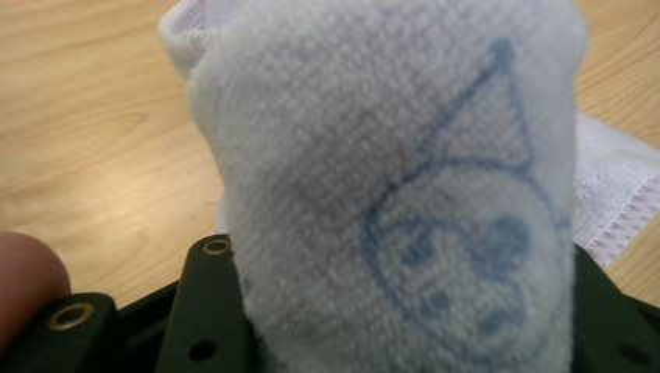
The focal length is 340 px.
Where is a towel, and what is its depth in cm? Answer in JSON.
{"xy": [383, 109], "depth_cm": 5.1}
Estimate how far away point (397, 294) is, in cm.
5.3
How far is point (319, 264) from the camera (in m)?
0.06
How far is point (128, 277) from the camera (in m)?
0.18
